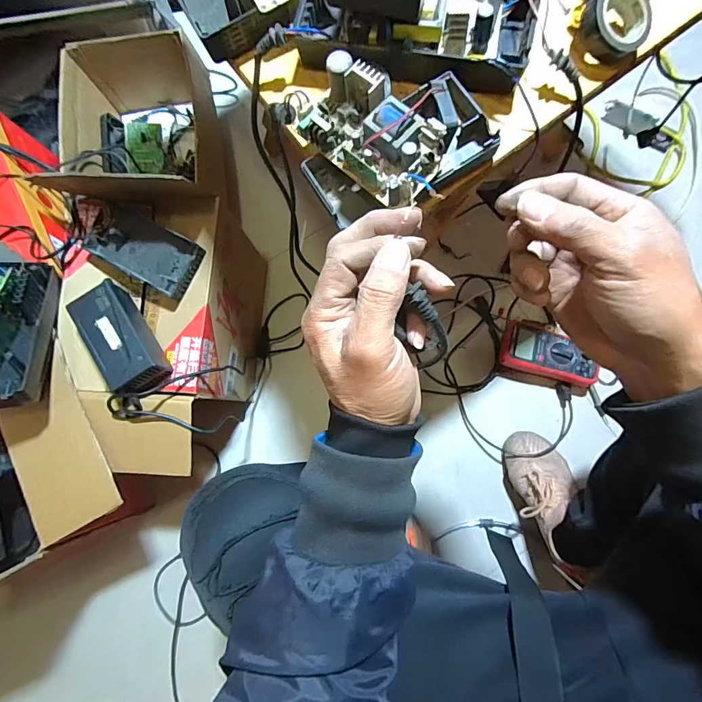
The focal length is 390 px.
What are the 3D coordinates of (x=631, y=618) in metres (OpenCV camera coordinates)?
(0.229, 0.219, 0.322)

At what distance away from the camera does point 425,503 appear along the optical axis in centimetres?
78.9

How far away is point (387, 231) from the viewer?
0.24m

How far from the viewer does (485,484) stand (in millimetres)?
796

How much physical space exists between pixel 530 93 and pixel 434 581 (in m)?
0.41

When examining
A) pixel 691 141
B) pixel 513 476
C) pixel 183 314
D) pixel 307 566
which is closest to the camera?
pixel 307 566

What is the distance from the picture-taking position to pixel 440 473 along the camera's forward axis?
2.639 ft

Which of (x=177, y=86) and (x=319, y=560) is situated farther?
(x=177, y=86)

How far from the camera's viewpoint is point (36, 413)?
0.57 metres

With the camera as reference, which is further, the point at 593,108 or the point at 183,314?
the point at 593,108

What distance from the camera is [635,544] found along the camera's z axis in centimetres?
38.9

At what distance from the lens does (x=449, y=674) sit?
1.041ft

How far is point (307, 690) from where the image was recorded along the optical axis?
0.775ft

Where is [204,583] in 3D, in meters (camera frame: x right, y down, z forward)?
(-0.112, 0.178, 0.302)

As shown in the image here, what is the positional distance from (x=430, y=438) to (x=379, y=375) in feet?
2.08

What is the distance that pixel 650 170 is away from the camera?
856 millimetres

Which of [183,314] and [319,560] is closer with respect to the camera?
[319,560]

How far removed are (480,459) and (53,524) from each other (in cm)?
73.0

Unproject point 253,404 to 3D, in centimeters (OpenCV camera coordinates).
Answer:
(-21.1, 11.6, 85.7)

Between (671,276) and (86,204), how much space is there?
2.474 feet

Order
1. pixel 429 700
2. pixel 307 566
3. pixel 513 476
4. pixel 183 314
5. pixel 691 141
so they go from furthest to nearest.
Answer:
1. pixel 691 141
2. pixel 513 476
3. pixel 183 314
4. pixel 429 700
5. pixel 307 566

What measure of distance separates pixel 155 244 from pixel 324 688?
2.013 feet

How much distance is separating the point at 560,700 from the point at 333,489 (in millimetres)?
255
